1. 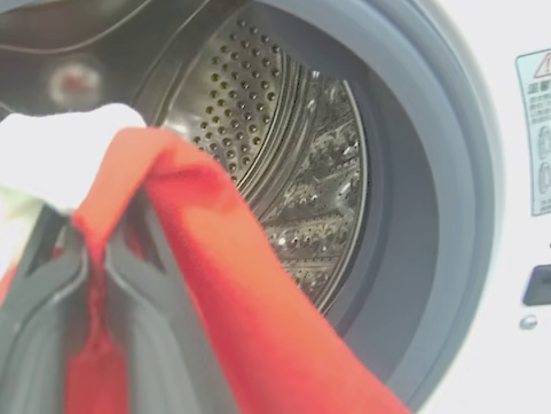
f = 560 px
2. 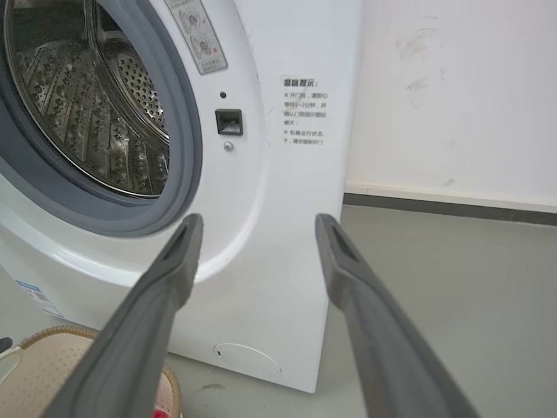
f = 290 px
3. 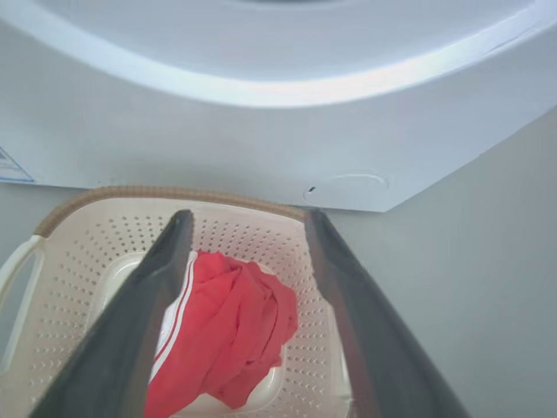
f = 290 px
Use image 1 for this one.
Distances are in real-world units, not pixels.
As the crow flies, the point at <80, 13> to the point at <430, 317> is 42.5 cm.
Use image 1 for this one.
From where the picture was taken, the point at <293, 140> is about 69.4 cm away.
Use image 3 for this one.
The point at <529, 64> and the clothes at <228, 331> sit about 33.3 cm from each other.
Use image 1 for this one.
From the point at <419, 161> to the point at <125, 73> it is 39.1 cm.
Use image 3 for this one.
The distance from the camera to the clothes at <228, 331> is 26.1 cm.
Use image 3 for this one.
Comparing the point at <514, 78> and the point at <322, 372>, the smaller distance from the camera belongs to the point at <514, 78>.
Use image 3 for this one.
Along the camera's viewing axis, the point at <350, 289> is 7.4 cm out.
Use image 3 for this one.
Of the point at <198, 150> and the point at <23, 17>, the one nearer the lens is the point at <23, 17>.
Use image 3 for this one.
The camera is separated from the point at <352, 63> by 24.0 cm.
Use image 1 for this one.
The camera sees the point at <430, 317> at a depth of 31.5 cm.
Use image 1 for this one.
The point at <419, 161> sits 28.4 cm from the camera.
